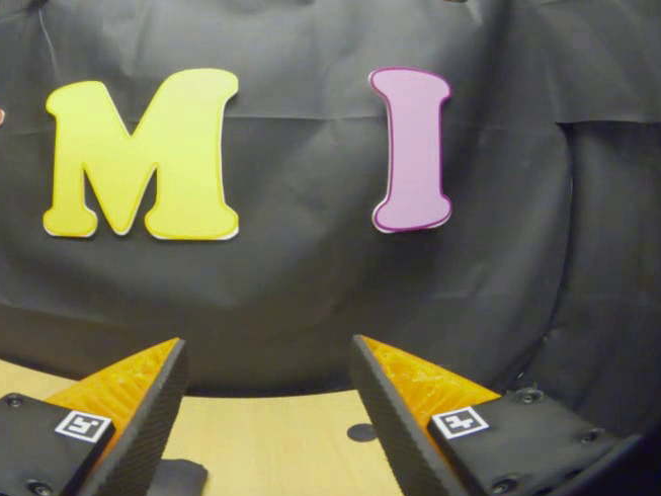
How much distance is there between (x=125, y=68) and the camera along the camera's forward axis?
1.454 ft

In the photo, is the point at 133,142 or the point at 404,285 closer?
the point at 133,142

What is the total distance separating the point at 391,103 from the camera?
21.73 inches

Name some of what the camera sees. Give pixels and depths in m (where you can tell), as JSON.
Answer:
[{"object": "wooden table", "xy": [274, 476]}, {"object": "black cloth wall", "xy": [274, 294], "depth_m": 0.566}]

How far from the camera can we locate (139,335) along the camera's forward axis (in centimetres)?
51.1

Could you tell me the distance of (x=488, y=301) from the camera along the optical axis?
2.319 feet

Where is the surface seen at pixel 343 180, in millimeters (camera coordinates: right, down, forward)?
(25, -132, 558)

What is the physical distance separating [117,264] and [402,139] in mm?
581

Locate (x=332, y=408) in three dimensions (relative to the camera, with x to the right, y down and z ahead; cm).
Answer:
(2.0, 36.9, 59.0)

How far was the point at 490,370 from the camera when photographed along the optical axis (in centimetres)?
77.7

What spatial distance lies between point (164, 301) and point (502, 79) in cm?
90.3

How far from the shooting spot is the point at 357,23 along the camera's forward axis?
534mm

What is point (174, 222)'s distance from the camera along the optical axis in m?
0.50

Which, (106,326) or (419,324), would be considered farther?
(419,324)

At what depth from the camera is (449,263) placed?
663 millimetres

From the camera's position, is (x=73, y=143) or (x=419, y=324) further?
(x=419, y=324)

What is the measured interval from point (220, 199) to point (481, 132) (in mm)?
559

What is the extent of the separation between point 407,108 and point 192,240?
1.584ft
